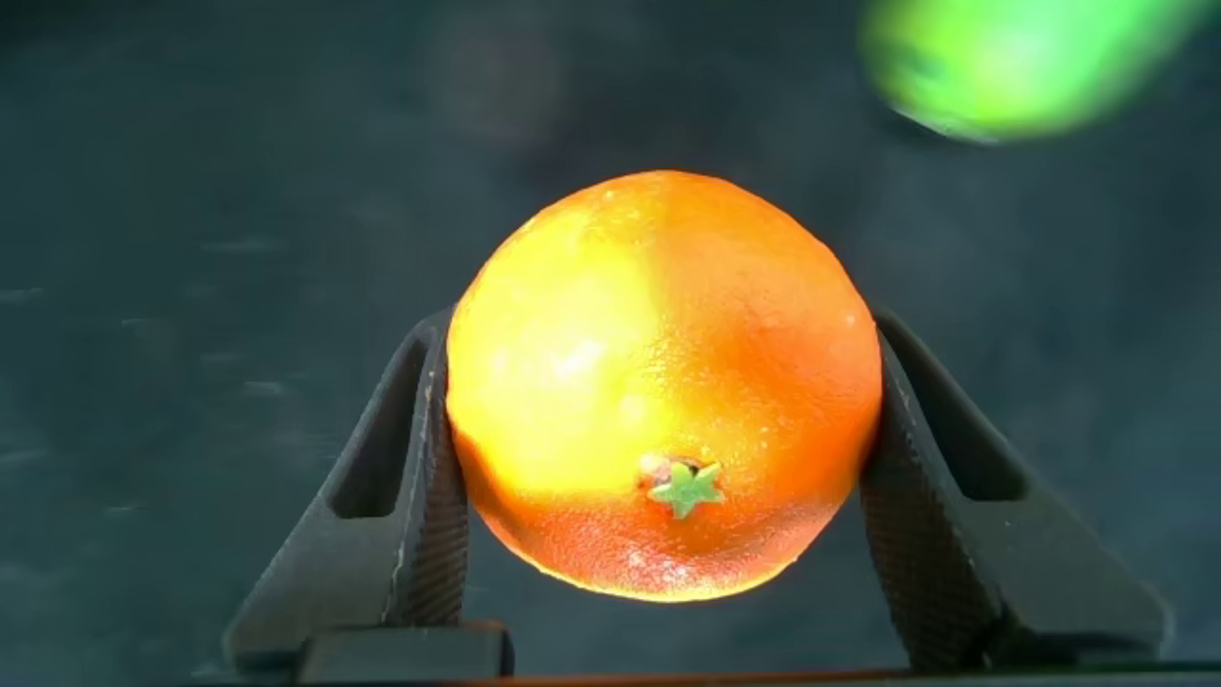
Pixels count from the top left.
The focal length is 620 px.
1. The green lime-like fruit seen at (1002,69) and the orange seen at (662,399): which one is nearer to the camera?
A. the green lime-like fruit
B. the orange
B.
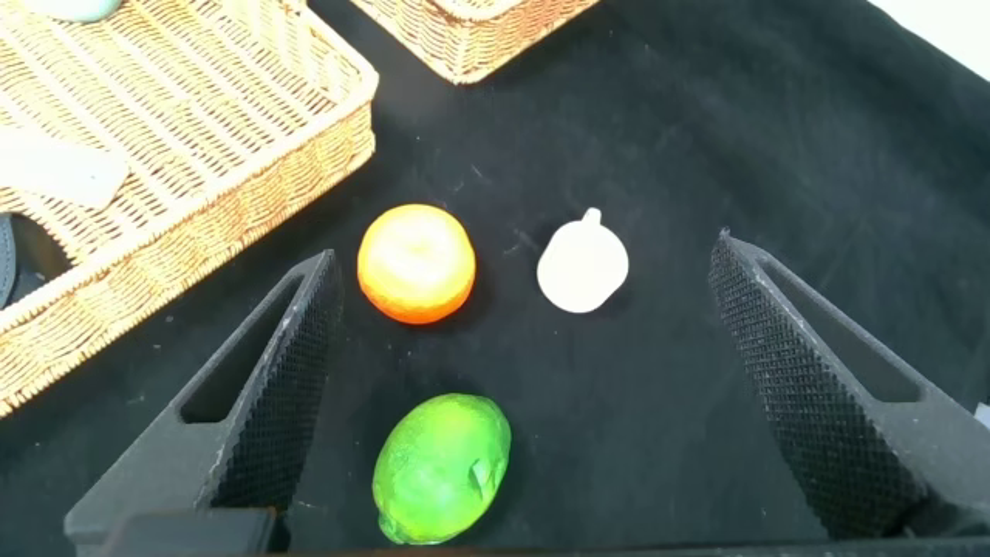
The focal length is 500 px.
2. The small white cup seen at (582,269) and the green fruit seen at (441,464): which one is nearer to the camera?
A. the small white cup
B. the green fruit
B.
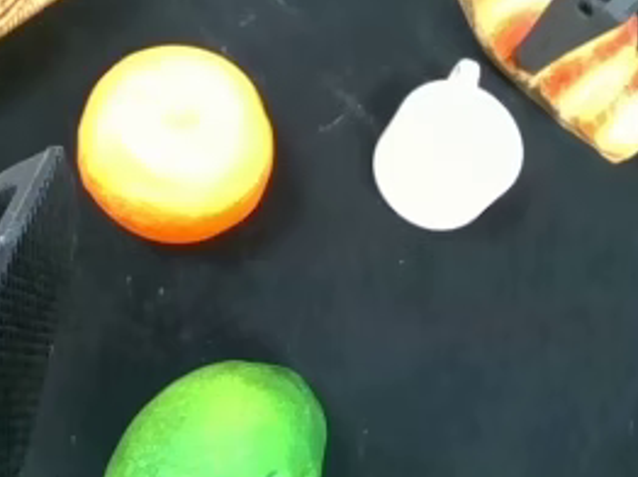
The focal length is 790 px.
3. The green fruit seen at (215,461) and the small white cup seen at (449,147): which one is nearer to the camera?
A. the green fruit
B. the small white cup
A.
